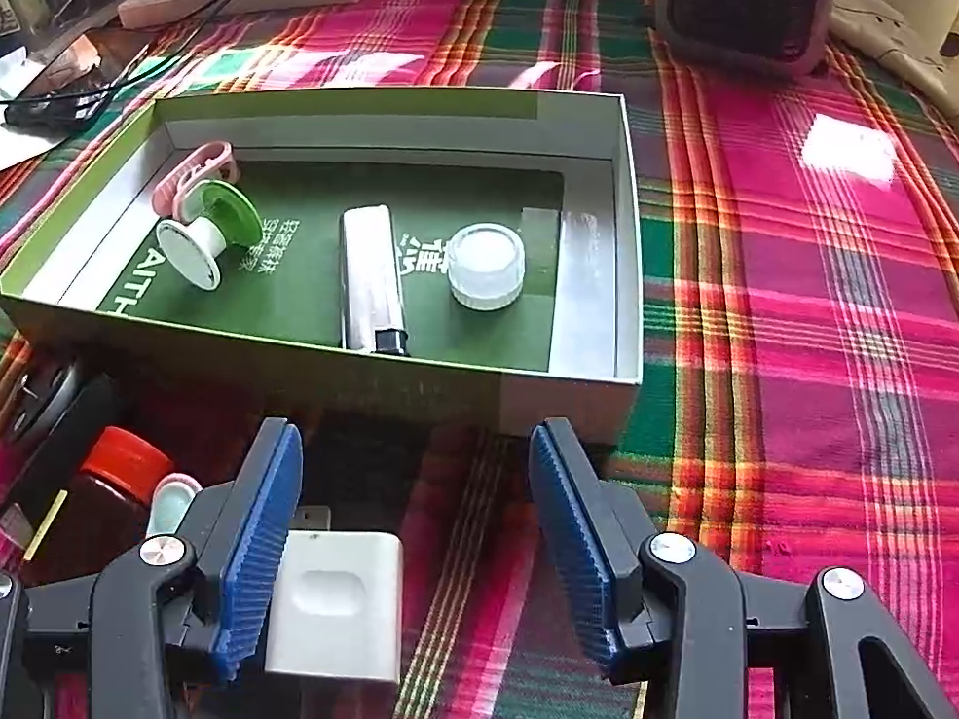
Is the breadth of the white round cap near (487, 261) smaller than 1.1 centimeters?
no

